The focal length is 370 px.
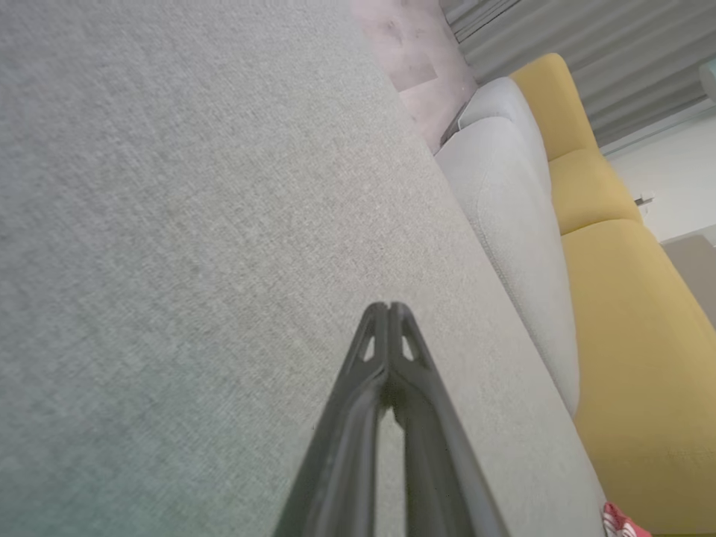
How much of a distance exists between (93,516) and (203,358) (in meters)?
0.051

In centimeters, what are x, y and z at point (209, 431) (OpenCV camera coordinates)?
(-4.9, 5.4, 12.2)

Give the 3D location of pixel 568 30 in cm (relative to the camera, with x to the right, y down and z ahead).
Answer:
(168.4, -191.7, 281.4)

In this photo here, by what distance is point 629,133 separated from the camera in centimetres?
299.8

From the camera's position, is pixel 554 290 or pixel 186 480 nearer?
pixel 186 480

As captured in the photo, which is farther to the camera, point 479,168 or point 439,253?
point 479,168

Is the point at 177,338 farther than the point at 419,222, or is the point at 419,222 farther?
the point at 419,222

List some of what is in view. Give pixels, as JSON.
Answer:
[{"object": "garment", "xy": [620, 521]}]

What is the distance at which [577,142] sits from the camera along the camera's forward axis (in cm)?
242.9

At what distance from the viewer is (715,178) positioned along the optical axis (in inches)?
70.02

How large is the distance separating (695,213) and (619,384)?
4.710ft

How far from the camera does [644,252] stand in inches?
46.98

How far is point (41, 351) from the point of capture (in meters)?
0.099

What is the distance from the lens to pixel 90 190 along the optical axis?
11.9cm

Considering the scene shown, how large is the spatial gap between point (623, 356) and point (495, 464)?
2.835 feet

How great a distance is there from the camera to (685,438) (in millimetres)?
639

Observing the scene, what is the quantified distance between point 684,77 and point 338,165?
386.2 centimetres

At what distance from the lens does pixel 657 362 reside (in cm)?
80.0
